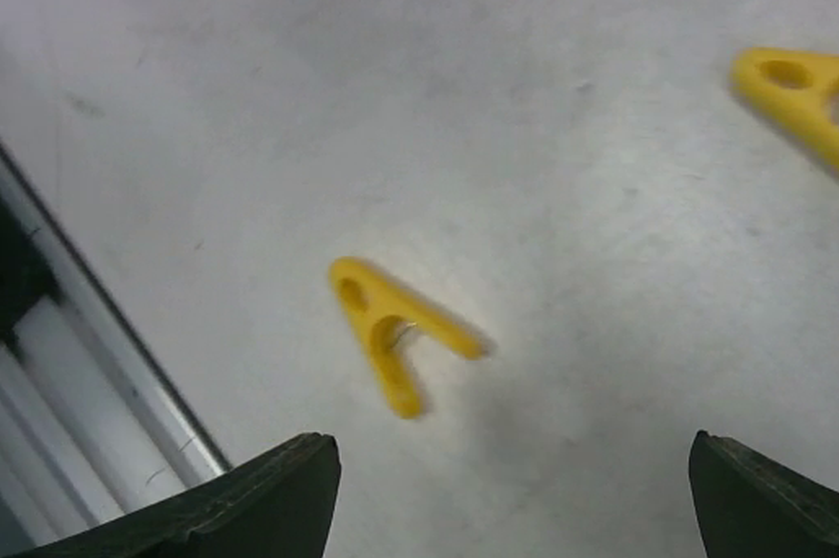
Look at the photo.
<question>Left or right: which way must the jaws travel to line up with the yellow clothespin near (377, 302)?</question>
<answer>left</answer>
<question>How far do the fingertips need to slide left or right to match up with the yellow clip near (790, 84)?</question>
<answer>8.3 centimetres to the right</answer>
<question>How far does the TCP still need to travel forward to reach the level of the yellow clothespin near (377, 302)?</question>
<answer>6.6 centimetres</answer>
